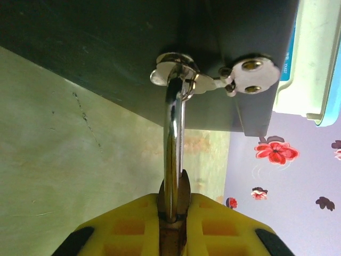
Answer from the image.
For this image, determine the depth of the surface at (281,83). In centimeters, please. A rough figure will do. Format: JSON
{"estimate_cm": 32}
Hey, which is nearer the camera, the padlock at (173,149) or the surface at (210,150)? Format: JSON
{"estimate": "padlock at (173,149)"}
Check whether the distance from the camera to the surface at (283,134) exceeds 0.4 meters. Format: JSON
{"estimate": true}
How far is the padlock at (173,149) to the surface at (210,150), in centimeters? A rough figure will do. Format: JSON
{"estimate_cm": 33}
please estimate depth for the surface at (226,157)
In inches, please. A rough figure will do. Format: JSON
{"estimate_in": 23}
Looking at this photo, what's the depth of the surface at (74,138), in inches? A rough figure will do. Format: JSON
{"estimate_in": 4}
